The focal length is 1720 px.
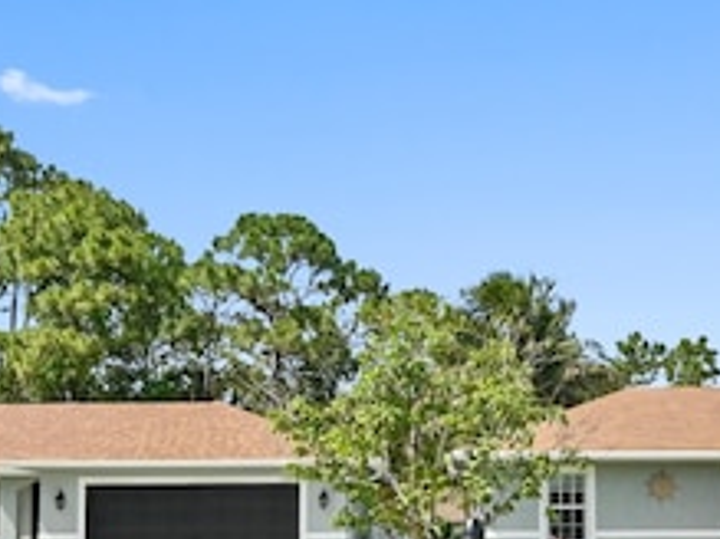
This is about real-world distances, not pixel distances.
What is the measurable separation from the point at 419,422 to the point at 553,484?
1588cm

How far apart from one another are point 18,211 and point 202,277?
5980 mm

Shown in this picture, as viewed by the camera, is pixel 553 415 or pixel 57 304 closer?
pixel 553 415

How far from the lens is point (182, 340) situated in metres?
53.6

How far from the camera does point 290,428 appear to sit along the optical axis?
52.4ft

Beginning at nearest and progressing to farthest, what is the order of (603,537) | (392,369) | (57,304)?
(392,369)
(603,537)
(57,304)

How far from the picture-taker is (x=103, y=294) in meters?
49.8

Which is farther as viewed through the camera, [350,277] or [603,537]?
[350,277]

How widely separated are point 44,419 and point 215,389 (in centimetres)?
1427

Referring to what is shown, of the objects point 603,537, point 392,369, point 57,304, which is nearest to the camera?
point 392,369

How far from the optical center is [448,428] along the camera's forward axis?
15630mm

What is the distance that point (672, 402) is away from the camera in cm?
3369

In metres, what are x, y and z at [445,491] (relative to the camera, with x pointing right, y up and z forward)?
(0.78, -2.03, 15.64)

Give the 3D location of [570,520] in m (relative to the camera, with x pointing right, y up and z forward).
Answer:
(3.84, -4.59, 31.16)

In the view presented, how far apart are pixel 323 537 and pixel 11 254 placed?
21.5m

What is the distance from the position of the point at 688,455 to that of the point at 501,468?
15.4 metres

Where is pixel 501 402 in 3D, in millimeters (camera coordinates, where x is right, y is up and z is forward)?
(1268, -1195, 15354)

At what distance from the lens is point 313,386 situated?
5359 centimetres

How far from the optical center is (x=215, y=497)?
3389cm

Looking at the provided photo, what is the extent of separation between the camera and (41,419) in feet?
130

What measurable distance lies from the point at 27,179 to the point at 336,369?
12815 mm

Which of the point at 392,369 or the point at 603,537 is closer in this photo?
the point at 392,369

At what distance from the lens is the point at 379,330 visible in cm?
1665
